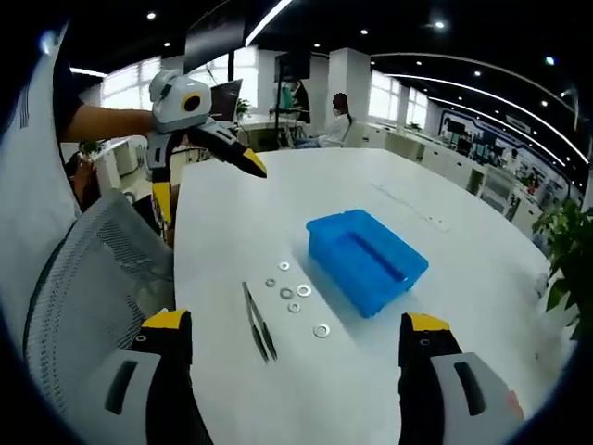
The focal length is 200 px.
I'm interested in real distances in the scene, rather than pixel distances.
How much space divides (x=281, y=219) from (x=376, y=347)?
298 millimetres

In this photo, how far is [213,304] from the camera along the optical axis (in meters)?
0.230

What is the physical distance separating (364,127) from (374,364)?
3981 millimetres

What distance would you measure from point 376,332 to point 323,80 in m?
4.979

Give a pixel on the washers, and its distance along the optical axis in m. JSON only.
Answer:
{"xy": [286, 293], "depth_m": 0.257}

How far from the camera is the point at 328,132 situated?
7.435 feet

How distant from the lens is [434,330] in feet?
0.244

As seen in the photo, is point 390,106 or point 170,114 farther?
point 390,106

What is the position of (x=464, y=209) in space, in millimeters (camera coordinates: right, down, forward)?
(602, -61, 523)

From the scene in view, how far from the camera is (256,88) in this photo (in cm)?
325.3

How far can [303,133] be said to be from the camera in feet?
8.252

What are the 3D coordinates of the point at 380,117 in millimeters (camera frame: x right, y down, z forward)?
(2144, -2880, 4266)

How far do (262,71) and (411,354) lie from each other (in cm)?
451.1

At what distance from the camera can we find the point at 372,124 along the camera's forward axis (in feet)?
10.971

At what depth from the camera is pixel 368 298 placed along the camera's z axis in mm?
209

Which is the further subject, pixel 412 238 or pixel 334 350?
pixel 412 238

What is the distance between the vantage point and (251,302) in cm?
24.1

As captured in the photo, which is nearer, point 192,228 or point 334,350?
point 334,350
